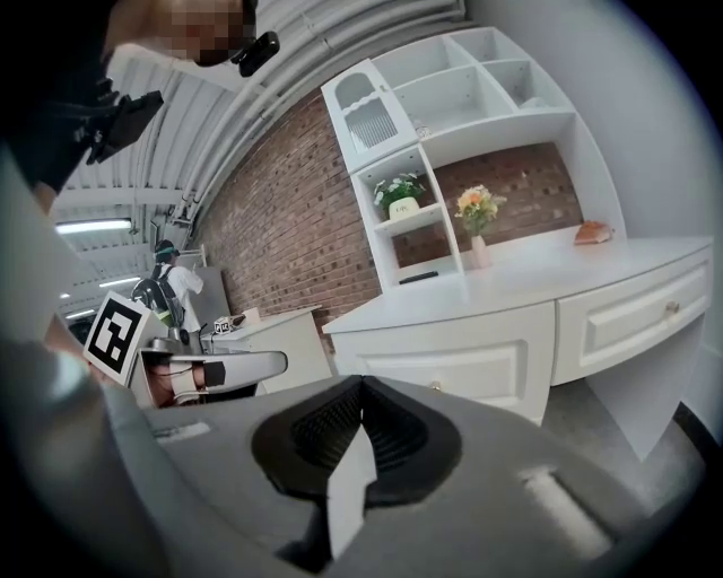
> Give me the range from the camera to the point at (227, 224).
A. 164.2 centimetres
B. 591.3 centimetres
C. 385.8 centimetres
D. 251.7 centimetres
A.
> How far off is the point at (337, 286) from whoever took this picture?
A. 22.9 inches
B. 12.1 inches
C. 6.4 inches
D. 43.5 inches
D.
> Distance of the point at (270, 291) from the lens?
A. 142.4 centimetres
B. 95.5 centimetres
A.
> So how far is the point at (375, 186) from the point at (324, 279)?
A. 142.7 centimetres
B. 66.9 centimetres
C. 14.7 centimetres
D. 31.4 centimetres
B.
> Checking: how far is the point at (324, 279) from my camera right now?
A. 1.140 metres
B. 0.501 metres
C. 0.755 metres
A.
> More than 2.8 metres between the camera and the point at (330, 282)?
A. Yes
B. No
B.
